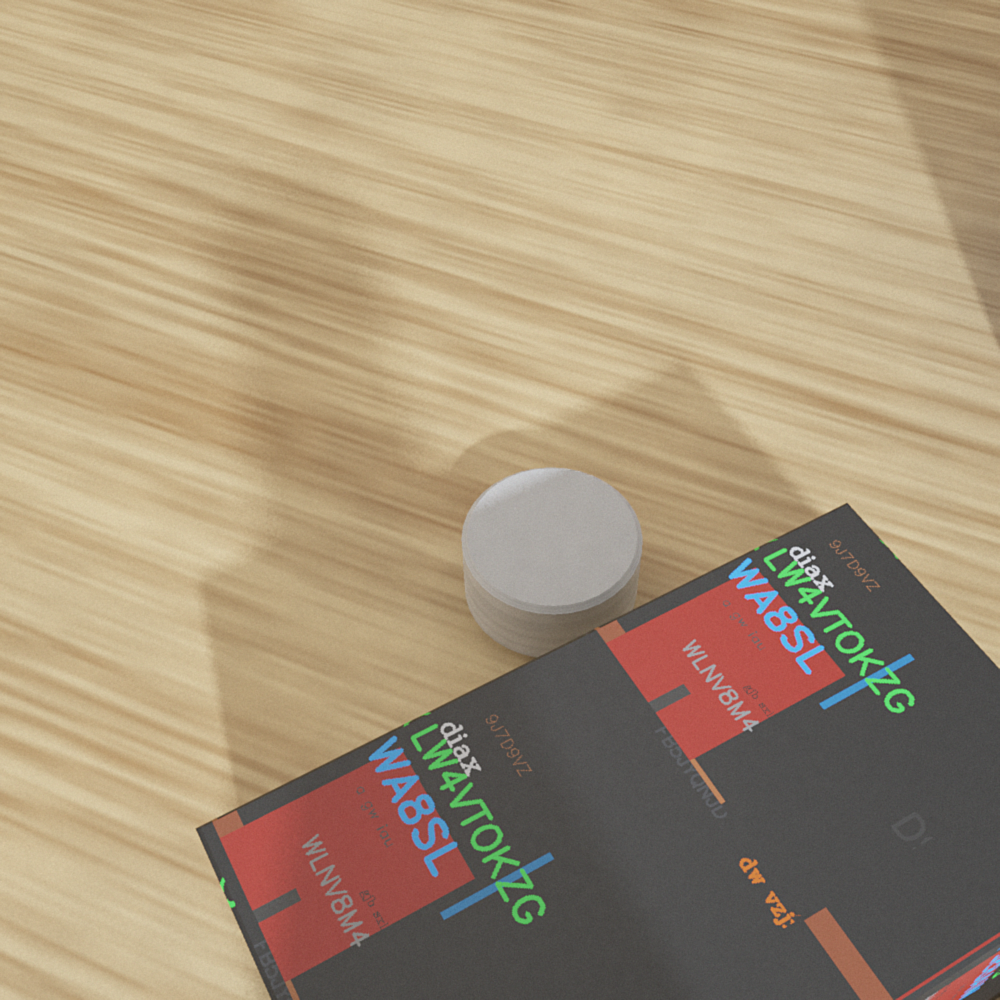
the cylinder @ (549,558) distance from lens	28.1 centimetres
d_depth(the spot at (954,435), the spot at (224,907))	7.1 centimetres
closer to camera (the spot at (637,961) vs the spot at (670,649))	the spot at (637,961)
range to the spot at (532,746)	20.4 centimetres
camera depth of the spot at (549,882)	19.0 centimetres
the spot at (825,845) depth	19.3 centimetres
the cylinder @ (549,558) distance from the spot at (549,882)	10.1 centimetres
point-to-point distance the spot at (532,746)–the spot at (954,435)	17.4 centimetres
